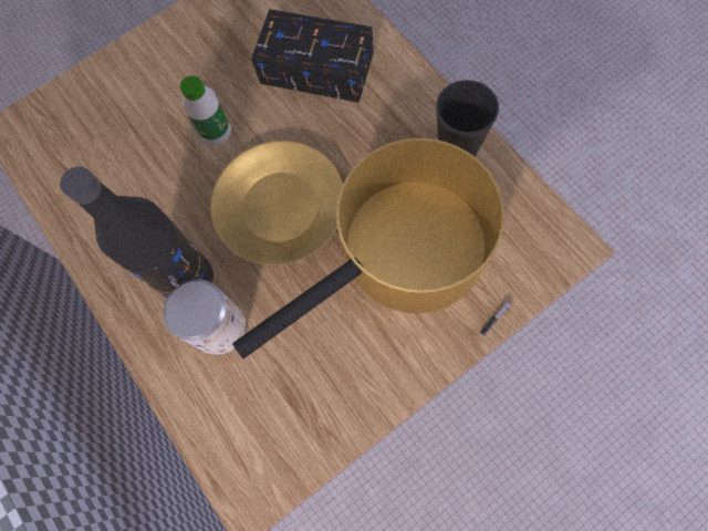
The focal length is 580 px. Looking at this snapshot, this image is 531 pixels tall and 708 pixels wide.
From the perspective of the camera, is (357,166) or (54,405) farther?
(54,405)

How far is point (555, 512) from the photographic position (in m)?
1.27

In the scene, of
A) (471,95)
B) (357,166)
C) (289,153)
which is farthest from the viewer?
(289,153)

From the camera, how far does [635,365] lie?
1360 millimetres

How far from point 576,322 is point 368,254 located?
2.633ft

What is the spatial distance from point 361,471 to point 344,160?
77.8cm

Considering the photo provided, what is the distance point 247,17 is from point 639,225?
107.5cm

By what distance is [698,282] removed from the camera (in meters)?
1.41

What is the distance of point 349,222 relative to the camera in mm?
797

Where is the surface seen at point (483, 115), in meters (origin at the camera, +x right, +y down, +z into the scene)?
(0.176, -0.203, 0.791)

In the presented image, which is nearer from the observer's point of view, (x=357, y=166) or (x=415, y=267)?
(x=357, y=166)

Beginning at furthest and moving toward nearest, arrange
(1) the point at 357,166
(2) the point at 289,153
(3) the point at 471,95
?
(2) the point at 289,153 > (3) the point at 471,95 > (1) the point at 357,166

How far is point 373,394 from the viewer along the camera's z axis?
0.75 metres

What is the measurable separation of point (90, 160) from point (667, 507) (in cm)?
133.1

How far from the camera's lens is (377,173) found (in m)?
0.78

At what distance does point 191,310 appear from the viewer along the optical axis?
680 millimetres

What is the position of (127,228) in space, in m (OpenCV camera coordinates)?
(-0.230, -0.038, 0.592)

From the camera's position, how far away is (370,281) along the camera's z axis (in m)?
0.70

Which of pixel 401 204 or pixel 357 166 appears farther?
pixel 401 204

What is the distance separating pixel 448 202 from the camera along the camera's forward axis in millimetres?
818

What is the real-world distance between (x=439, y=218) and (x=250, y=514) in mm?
455

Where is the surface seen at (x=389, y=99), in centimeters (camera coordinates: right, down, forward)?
(5.4, -25.1, 88.0)

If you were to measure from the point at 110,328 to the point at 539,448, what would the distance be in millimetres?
971
